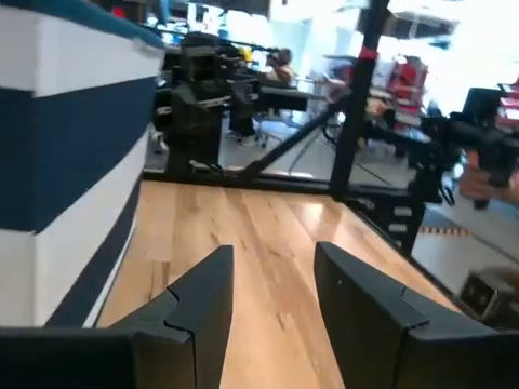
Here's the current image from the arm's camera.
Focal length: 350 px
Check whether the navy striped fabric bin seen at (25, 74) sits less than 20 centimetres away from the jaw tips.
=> Yes.
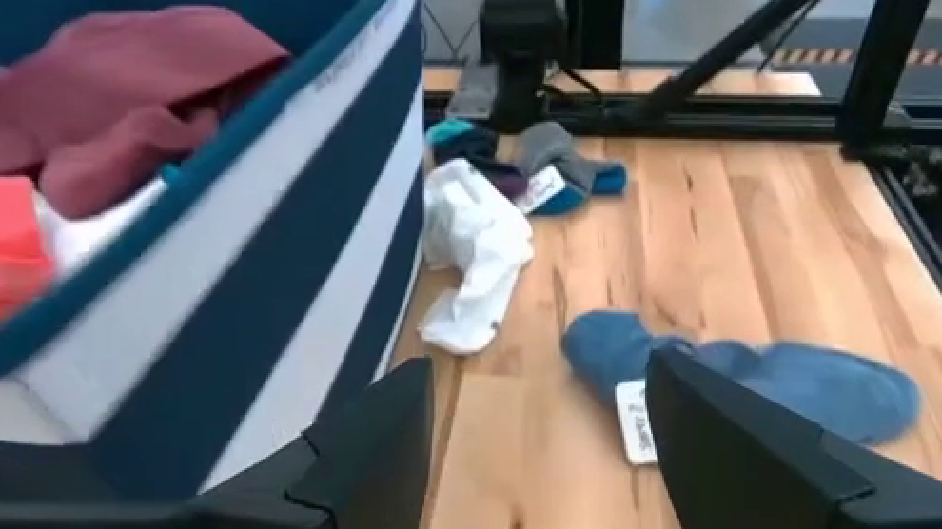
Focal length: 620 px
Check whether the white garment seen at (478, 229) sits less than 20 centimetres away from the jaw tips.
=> No.
